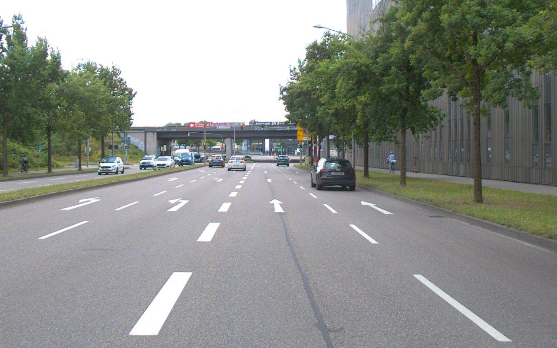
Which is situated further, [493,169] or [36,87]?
[36,87]

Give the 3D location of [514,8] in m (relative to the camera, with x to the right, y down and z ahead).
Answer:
(6.24, -4.17, 16.31)

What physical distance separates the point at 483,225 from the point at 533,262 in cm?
498

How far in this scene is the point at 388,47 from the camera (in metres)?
28.5

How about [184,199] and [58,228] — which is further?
[184,199]

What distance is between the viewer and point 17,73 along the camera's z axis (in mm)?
45864

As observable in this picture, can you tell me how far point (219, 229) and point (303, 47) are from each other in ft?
153

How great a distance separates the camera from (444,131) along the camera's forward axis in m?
44.5

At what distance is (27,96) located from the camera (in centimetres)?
4661

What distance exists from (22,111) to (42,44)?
18.3 ft

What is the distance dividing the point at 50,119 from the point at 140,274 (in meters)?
50.6

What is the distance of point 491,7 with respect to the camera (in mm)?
16213

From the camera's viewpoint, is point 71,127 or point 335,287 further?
point 71,127

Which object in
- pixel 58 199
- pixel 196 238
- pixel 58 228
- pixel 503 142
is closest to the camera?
pixel 196 238

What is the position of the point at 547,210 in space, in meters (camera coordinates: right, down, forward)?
(6.98, 0.89, 16.15)

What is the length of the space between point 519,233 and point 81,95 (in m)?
50.9

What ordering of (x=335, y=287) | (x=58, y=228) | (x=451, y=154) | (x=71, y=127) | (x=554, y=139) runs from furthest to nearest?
(x=71, y=127) > (x=451, y=154) > (x=554, y=139) > (x=58, y=228) > (x=335, y=287)

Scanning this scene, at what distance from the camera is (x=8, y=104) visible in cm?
4712

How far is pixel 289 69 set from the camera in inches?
2713

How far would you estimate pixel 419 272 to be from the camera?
8437 mm

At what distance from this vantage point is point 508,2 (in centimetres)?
1662

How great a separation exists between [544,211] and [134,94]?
221ft

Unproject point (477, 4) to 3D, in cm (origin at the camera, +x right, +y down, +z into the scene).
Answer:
(530, -432, 1643)
